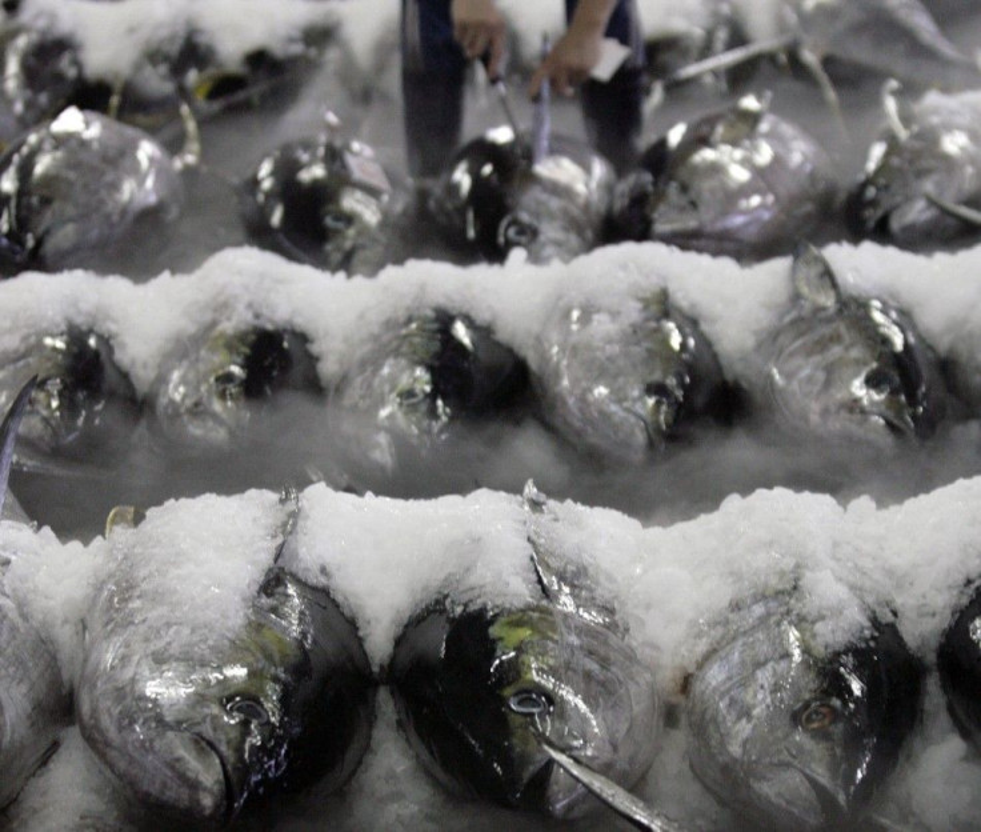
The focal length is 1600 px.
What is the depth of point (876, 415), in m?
2.775
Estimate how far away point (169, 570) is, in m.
2.309
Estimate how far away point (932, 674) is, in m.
2.304
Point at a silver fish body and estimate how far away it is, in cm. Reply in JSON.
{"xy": [527, 686], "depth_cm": 216.3}
